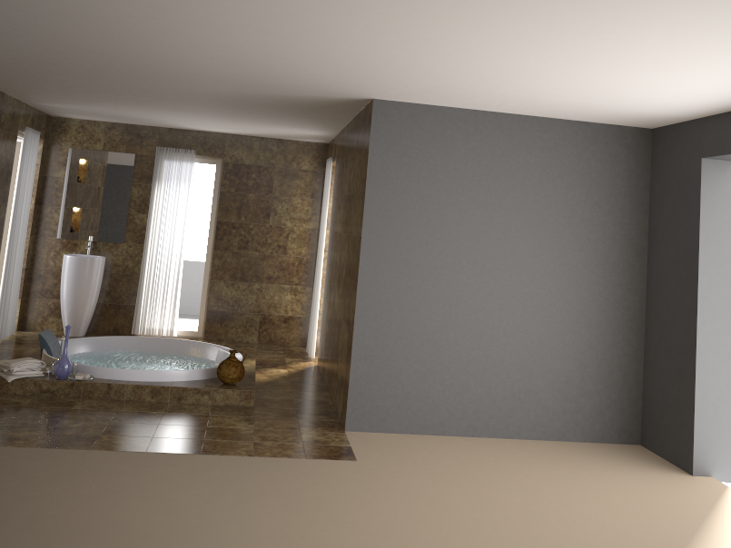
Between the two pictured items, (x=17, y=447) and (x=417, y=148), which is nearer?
(x=17, y=447)

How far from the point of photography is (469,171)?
20.1ft

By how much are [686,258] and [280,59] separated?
3.30 m

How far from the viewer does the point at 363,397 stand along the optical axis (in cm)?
614

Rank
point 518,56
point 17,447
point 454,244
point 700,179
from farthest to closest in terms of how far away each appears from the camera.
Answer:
1. point 454,244
2. point 700,179
3. point 17,447
4. point 518,56

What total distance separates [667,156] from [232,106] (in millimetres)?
3813

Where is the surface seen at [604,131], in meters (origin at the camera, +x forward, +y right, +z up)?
(6.26, 1.95, 1.15)

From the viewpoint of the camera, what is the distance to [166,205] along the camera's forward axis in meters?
9.51

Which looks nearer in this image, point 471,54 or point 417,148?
point 471,54

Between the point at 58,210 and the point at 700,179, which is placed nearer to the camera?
the point at 700,179

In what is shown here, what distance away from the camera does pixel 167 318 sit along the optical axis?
9.61 meters

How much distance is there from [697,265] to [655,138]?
3.92 ft

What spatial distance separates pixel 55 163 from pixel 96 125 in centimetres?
65

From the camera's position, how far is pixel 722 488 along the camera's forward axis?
550 centimetres

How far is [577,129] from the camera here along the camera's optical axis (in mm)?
6227

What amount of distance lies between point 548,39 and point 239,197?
21.1 feet

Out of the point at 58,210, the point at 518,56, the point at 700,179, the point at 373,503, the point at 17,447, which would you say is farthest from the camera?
the point at 58,210

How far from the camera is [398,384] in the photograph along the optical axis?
6.17 metres

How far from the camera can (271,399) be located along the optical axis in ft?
22.8

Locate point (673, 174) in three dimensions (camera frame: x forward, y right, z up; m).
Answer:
(5.99, 2.38, 0.76)

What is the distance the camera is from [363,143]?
6.35 m

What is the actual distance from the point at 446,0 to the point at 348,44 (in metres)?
1.08

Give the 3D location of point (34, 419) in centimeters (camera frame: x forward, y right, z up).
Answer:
(575, -228, -97)
